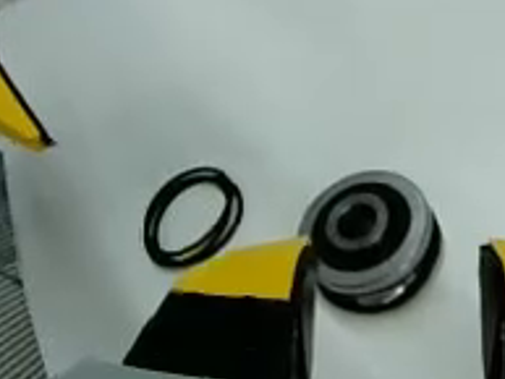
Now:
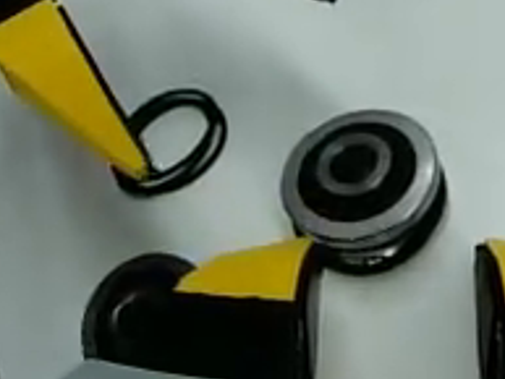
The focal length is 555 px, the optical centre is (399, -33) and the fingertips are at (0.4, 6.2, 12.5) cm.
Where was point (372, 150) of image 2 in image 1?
[372, 208]
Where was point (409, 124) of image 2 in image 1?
[402, 181]
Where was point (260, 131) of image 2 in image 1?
[271, 197]
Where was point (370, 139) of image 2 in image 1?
[370, 199]
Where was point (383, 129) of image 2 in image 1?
[380, 188]
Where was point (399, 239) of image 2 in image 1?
[399, 283]
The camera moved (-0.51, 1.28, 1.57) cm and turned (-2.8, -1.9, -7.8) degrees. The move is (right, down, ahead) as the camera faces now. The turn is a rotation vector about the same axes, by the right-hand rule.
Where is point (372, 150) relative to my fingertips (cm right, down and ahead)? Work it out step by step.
In image 1: (372, 208)
Lens distortion: too large to triangulate
Depth ≈ 13.4 cm
Right of the camera ≈ -0.7 cm
Down from the camera ≈ 4.6 cm
From the fingertips = (right, down, depth) − fingertips = (-0.7, 4.6, 13.4) − (0.4, 6.2, 12.5) = (-1.1, -1.6, 0.9) cm
If I closed now, would that point be between the fingertips? maybe
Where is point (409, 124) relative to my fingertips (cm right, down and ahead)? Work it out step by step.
In image 1: (402, 181)
Lens distortion: too large to triangulate
Depth ≈ 13.9 cm
Right of the camera = (x − centre x) × depth / focal length = (409 − 399) × 13.9 / 555 = 0.3 cm
Down from the camera = (y − centre y) × depth / focal length = (124 − (-33)) × 13.9 / 555 = 3.9 cm
From the fingertips = (right, down, depth) − fingertips = (0.3, 3.9, 13.9) − (0.4, 6.2, 12.5) = (-0.1, -2.3, 1.4) cm
If I closed now, would that point be between the fingertips? no
